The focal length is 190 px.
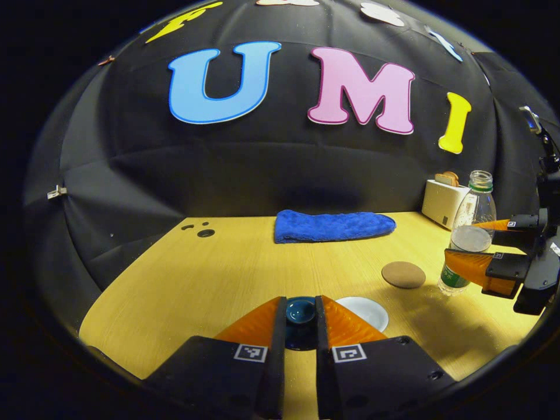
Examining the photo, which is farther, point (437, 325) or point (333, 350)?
point (437, 325)

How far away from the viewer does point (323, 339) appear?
75 mm

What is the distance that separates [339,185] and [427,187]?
379mm

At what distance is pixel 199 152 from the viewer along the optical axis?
1.607ft

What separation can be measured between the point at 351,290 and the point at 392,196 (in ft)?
1.525

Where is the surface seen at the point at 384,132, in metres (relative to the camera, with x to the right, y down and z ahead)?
(0.310, -0.275, 0.466)

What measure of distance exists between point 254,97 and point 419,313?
0.629 meters

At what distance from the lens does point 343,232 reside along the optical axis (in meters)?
0.484

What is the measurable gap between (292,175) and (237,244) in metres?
0.268

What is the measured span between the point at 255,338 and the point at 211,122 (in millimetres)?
522

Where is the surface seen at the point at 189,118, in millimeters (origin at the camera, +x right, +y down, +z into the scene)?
(-256, -281, 416)

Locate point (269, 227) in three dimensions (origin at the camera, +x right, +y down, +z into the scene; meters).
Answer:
(-0.034, 0.059, 0.575)

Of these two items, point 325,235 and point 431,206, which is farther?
point 431,206

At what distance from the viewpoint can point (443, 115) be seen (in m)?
0.397

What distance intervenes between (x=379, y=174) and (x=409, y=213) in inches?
10.04

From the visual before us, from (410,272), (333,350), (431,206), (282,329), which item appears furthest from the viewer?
(431,206)

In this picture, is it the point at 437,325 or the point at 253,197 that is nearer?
the point at 437,325

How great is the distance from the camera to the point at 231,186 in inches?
22.17

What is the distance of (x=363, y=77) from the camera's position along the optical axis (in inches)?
14.70

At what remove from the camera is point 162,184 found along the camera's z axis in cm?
53.2

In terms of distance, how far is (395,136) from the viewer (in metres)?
0.468

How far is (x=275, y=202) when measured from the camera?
0.599 m

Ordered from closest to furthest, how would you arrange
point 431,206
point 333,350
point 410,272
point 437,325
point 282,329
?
point 333,350, point 282,329, point 437,325, point 410,272, point 431,206
